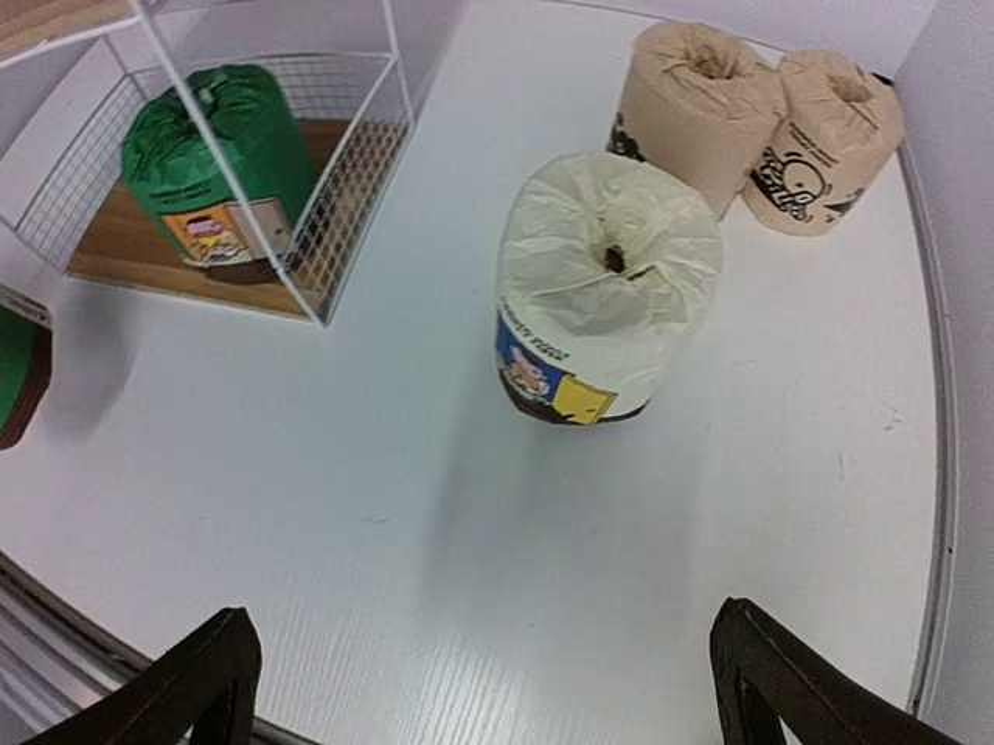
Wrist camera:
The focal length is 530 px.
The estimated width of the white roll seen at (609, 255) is 3.6 inches.
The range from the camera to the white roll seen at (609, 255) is 10.1 inches.
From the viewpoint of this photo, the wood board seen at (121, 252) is 15.3 inches away.
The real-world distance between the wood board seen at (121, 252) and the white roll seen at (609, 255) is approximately 16.1 inches.
